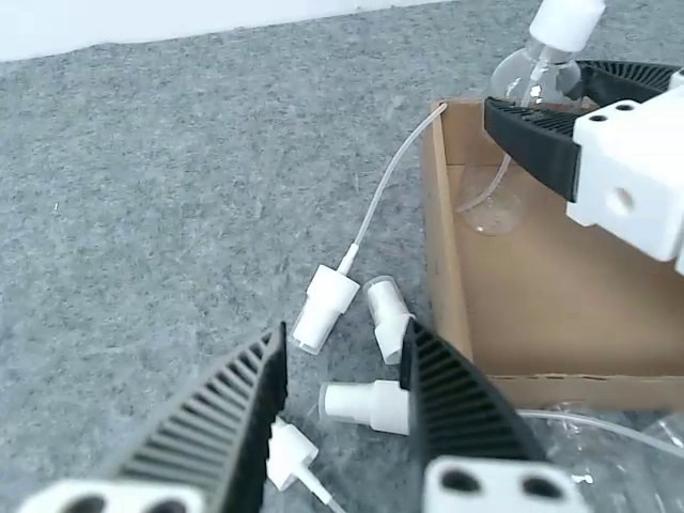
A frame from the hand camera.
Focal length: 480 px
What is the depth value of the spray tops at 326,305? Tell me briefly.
The depth of the spray tops at 326,305 is 24.2 cm.
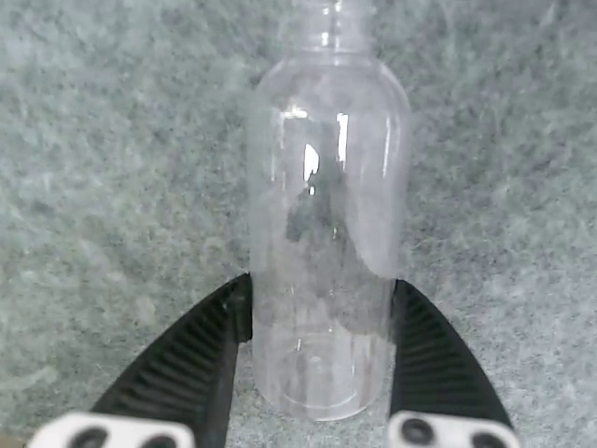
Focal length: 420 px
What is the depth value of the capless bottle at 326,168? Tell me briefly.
The depth of the capless bottle at 326,168 is 11.4 cm.
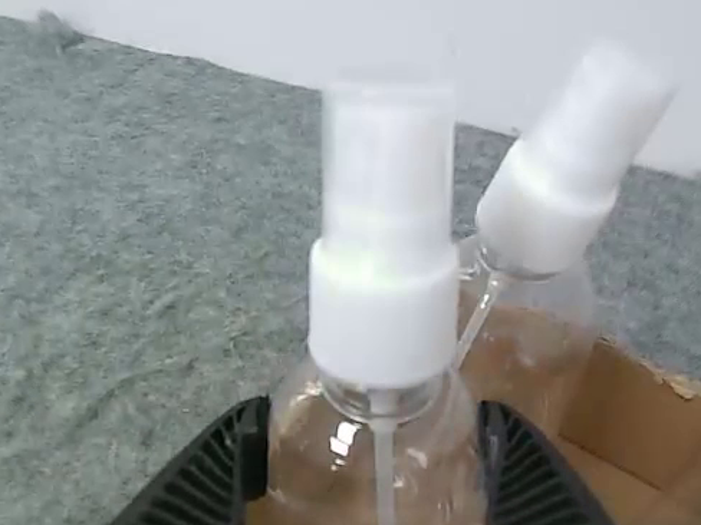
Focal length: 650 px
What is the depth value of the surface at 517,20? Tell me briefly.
The depth of the surface at 517,20 is 33.9 cm.
